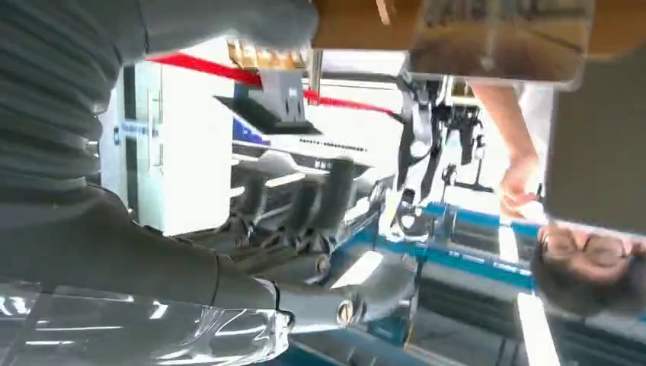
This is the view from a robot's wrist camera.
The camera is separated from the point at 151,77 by 3.1 meters.
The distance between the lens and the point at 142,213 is 3.5 meters.
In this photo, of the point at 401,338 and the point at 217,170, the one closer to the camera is the point at 401,338.
